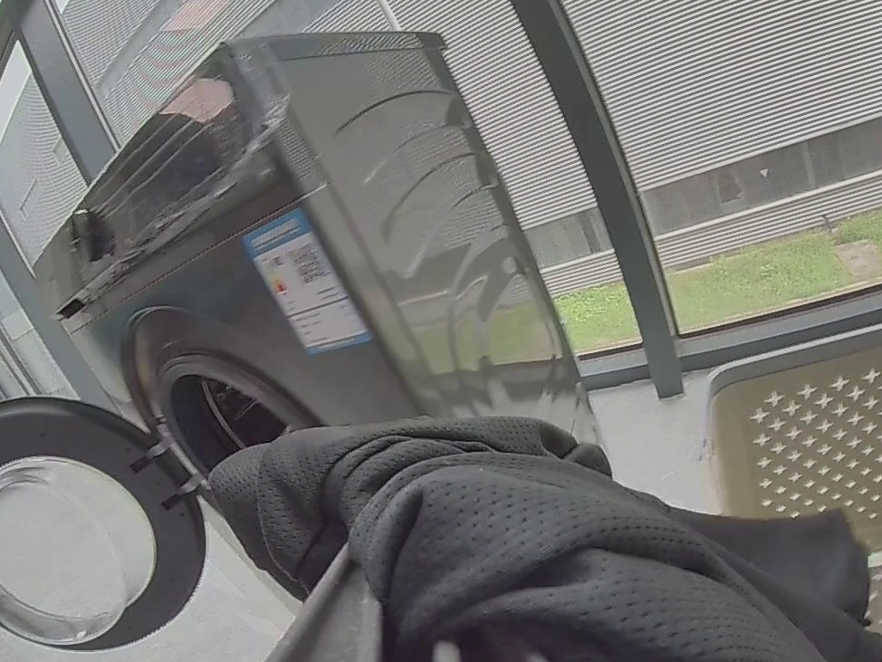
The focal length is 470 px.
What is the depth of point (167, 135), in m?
0.34
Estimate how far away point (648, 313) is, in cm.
86.8
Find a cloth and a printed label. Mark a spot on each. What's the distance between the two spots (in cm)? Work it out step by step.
Cloth: at (497, 516), depth ≈ 7.2 cm
Printed label: at (311, 293), depth ≈ 34.3 cm
Gap across the image ≈ 8.5 cm
Depth gap = 34.3 − 7.2 = 27.1 cm
Distance = √(gap across the image² + depth gap²) = √(8.5² + 27.1²) = 28.4 cm
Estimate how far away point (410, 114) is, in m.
0.46
